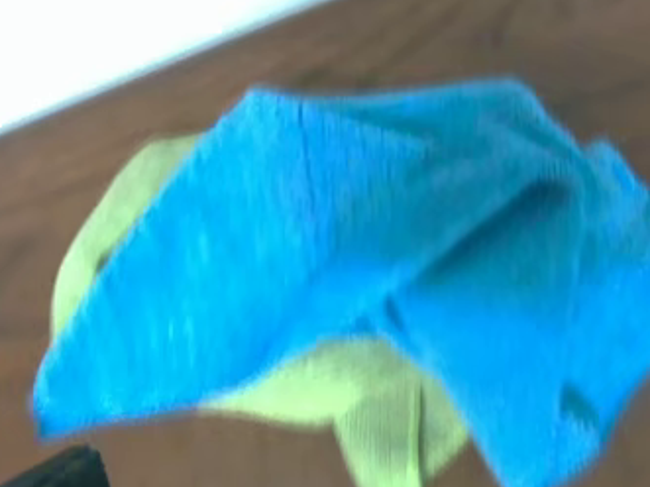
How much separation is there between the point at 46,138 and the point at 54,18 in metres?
0.057

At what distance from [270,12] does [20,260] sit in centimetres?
17.0

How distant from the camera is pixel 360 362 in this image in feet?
0.767

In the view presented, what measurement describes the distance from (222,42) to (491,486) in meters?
0.244

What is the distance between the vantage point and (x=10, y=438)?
28.9cm

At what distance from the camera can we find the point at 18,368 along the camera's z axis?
0.298m

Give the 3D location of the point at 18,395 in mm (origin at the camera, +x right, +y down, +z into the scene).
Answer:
(-132, 67, 294)

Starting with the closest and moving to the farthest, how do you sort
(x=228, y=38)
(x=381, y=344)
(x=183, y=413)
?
(x=381, y=344) → (x=183, y=413) → (x=228, y=38)

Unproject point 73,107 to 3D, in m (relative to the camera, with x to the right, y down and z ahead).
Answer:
(-0.124, -0.068, 0.337)

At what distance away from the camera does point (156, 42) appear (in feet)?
1.111

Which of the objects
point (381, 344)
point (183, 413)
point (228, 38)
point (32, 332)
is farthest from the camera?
point (228, 38)

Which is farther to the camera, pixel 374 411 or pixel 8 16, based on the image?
pixel 8 16

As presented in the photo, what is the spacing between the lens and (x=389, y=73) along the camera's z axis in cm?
30.3

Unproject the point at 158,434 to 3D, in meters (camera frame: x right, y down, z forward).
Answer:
(-0.068, 0.080, 0.274)

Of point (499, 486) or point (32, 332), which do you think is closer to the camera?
point (499, 486)

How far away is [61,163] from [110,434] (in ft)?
0.439

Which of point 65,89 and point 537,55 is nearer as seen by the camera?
point 537,55

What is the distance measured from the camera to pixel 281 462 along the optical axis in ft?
0.850

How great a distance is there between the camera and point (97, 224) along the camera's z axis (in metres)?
0.272

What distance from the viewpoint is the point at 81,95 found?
0.344 m

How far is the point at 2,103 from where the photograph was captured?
34.8cm

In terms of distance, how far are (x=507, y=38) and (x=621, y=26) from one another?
0.053m

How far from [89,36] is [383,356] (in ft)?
0.721
